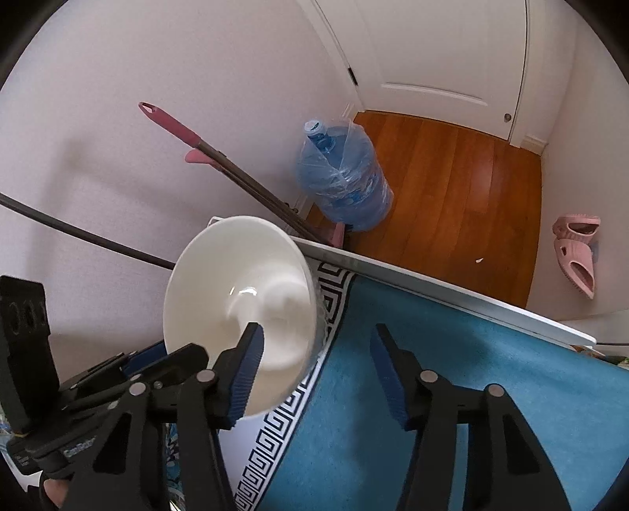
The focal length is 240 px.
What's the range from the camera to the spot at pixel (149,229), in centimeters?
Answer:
50.0 cm
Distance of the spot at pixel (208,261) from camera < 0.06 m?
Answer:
no
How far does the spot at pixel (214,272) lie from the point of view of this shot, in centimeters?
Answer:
16.1 cm
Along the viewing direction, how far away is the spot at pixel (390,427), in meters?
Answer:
0.117 m
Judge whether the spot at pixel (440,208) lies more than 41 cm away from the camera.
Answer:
yes
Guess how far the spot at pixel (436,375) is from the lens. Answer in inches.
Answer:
2.9 in
